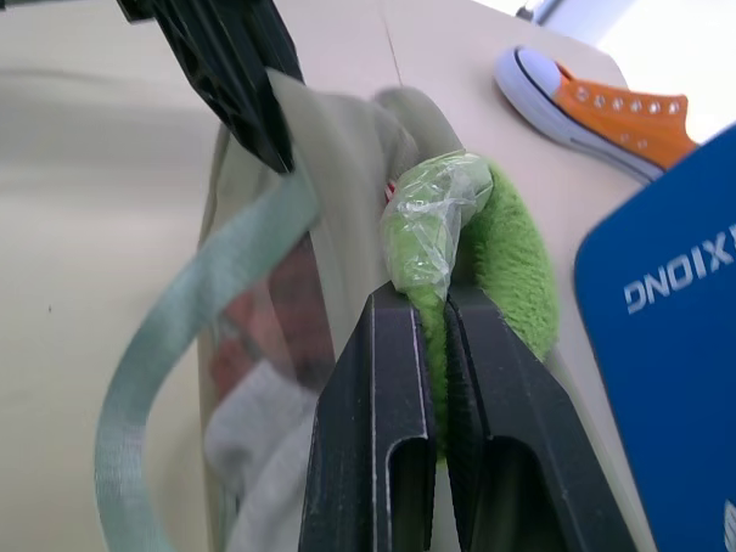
Query: Which is the far one, the point at x=707, y=204 or the green plush keychain at x=496, y=252?
Result: The point at x=707, y=204
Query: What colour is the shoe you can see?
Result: Orange and white
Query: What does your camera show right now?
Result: Your gripper is holding a fuzzy green item partly wrapped in clear tape or plastic over an open pale fabric bag, with a second gripper, a sneaker and a blue object with white lettering nearby.
Query: What's the z-distance of the point at x=511, y=355 from the camera? Roughly is fine.
Result: 0.07 metres
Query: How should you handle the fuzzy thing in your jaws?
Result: Grip it gently but securely
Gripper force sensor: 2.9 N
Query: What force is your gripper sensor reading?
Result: My gripper force sensor reads 2.9 N.
